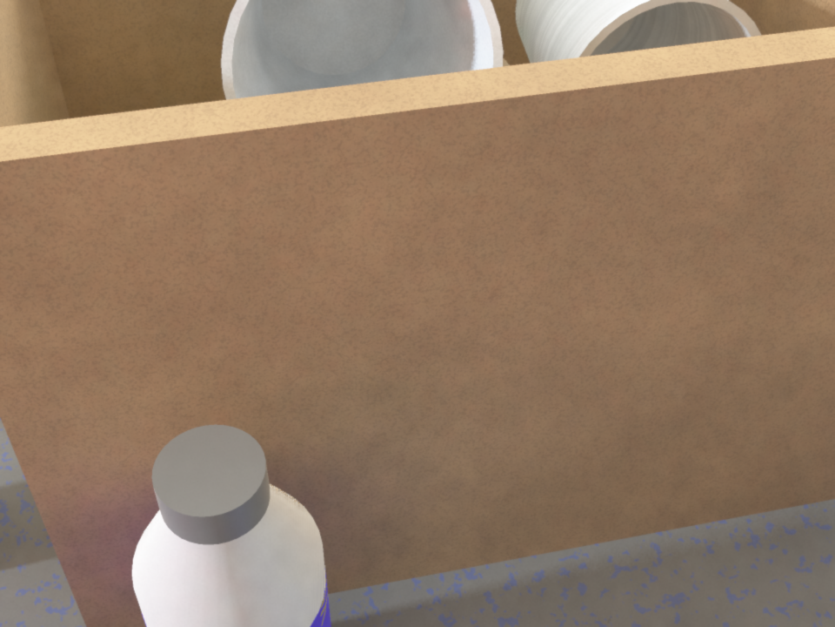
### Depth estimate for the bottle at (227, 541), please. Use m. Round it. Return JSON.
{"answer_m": 0.30}

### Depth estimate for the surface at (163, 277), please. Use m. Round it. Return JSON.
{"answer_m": 0.30}

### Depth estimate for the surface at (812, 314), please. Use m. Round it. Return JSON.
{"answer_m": 0.38}

